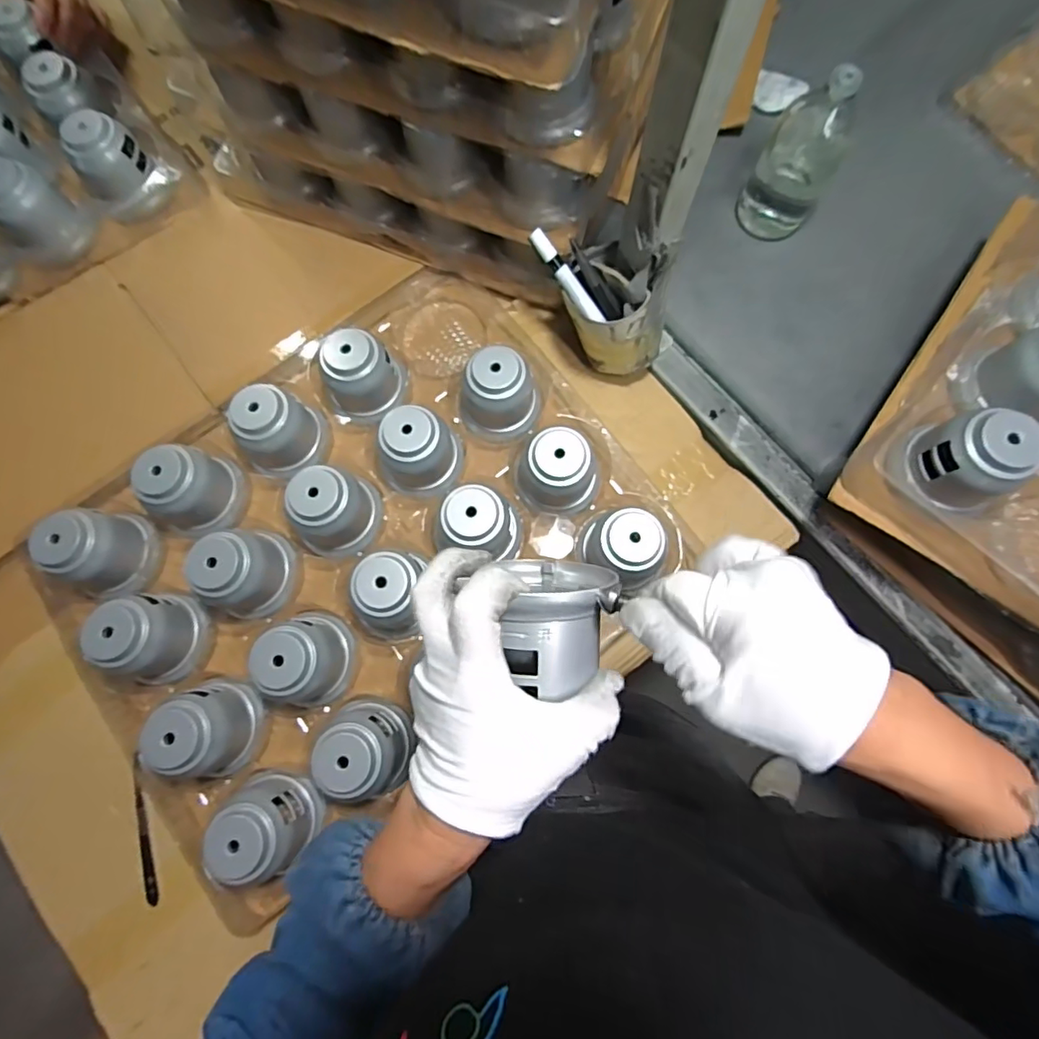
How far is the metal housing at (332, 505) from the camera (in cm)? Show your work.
Endpoints: (283, 510), (382, 510)
True size ≈ 9.9 cm
Apparent size = 382 − 283 = 99 px
Focal length ≈ 550 px
Distance = focal length × true size ÷ apparent size = 550 × 9.9 ÷ 99 = 55.0 cm
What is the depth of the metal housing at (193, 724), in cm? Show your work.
Endpoints: (140, 731), (265, 731)
True size ≈ 11.4 cm
Apparent size = 265 − 140 = 125 px
Distance = focal length × true size ÷ apparent size = 550 × 11.4 ÷ 125 = 50.2 cm
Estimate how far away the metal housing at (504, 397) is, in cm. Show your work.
Endpoints: (500, 345), (500, 438)
True size ≈ 9.8 cm
Apparent size = 438 − 345 = 93 px
Distance = focal length × true size ÷ apparent size = 550 × 9.8 ÷ 93 = 58.0 cm
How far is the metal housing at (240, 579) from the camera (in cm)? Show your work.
Endpoints: (182, 572), (298, 572)
True size ≈ 11.2 cm
Apparent size = 298 − 182 = 116 px
Distance = focal length × true size ÷ apparent size = 550 × 11.2 ÷ 116 = 53.1 cm
